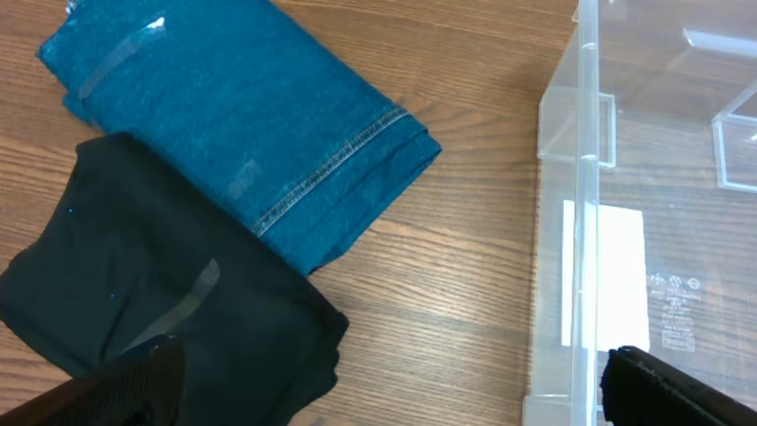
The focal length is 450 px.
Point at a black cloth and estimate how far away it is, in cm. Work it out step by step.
Location: (139, 241)
Edges: (53, 218), (293, 413)
Size in pixels = √((293 - 53)² + (413 - 218)²) = 309 px
True size ≈ 22.4 cm
Distance from the camera = focal length × true size / size in pixels = 450 × 22.4 / 309 = 32.6 cm
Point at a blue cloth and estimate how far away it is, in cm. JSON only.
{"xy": [191, 67], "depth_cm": 35.5}
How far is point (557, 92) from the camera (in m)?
0.366
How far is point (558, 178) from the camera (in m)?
0.346
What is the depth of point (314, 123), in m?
0.354
